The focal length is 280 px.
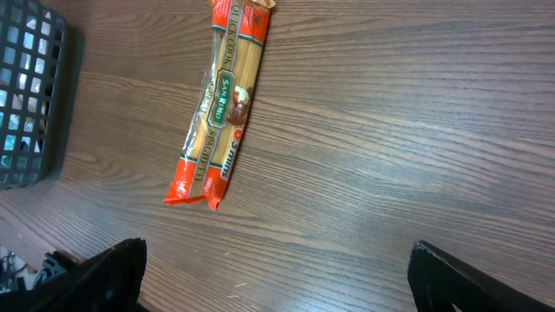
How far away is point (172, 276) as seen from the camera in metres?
0.439

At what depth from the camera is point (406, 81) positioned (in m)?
0.329

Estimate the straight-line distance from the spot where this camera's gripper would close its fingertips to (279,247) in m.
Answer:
0.292

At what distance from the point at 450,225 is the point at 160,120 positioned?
1.455 feet

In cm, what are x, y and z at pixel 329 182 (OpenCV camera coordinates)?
(6.9, 3.5, 35.4)

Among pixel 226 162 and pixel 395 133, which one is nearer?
pixel 395 133

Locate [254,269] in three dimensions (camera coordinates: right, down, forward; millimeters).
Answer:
(-28, 158, 384)

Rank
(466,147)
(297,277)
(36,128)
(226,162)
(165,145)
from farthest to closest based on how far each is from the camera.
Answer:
(36,128) → (165,145) → (226,162) → (297,277) → (466,147)

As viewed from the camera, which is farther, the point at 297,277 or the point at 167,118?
the point at 167,118

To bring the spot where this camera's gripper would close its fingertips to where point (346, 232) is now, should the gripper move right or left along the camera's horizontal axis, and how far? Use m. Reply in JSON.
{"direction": "right", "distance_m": 0.087}

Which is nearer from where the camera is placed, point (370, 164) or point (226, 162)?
point (370, 164)

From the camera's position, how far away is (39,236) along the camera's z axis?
0.590 metres

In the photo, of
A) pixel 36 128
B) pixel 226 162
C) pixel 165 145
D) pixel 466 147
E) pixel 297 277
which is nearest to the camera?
pixel 466 147

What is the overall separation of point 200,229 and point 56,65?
0.440m

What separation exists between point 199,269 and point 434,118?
0.378 m

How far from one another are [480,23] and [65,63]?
708mm

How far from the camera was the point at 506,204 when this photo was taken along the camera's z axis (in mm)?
280

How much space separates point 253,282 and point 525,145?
0.351 metres

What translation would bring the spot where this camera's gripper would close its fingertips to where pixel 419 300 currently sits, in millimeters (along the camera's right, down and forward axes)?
(46, 11, -6)

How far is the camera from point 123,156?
20.00 inches

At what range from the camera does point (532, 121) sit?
0.914ft

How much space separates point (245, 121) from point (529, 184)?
13.11 inches

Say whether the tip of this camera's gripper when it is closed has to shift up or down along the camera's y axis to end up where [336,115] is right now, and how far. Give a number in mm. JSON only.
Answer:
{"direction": "up", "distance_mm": 85}

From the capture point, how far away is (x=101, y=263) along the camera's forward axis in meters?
0.074

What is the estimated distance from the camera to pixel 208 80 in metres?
0.375

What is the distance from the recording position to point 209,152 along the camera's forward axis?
0.369 metres

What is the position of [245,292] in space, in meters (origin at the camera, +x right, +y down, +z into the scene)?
(-0.040, 0.190, 0.386)
